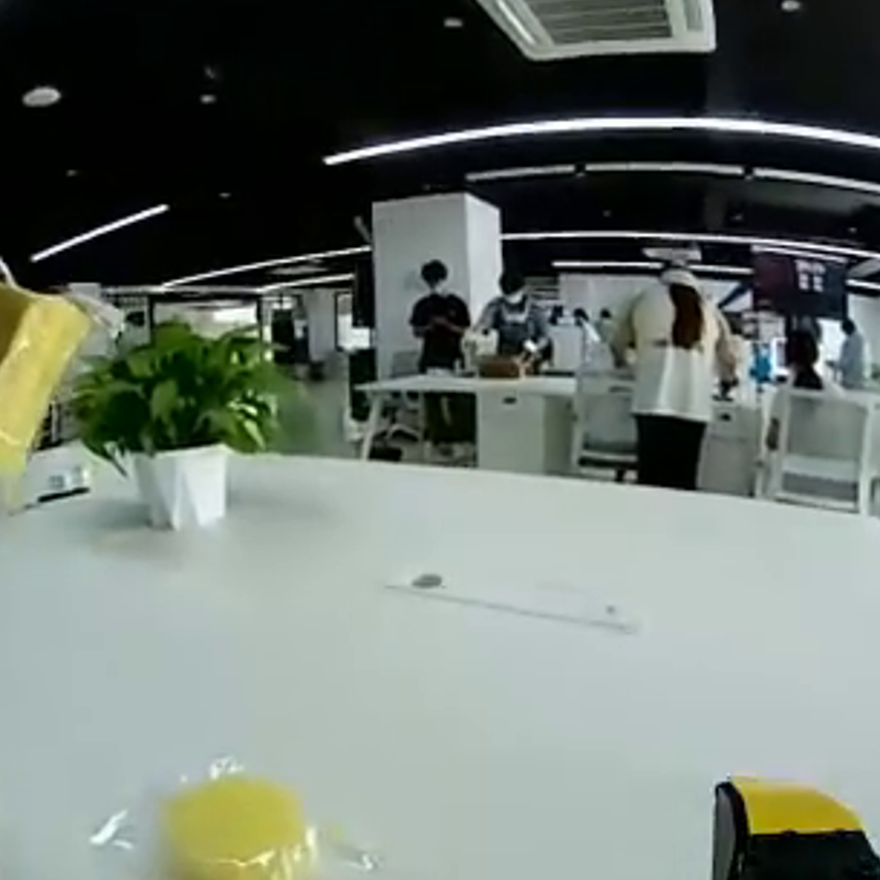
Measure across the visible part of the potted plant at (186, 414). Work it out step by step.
True size ≈ 27.3 cm
Endpoints: (132, 463), (263, 347)
Size in the image = √((263 − 132)² + (463 − 347)²) = 175 px
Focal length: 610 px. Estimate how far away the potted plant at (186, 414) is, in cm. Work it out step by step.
Depth = focal length × true size / size in the image = 610 × 27.3 / 175 = 95.2 cm
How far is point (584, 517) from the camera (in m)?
0.897
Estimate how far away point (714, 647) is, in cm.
49.5
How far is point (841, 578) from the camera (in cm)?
59.8
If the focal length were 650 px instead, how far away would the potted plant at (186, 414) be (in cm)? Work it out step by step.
Depth = focal length × true size / size in the image = 650 × 27.3 / 175 = 101.4 cm
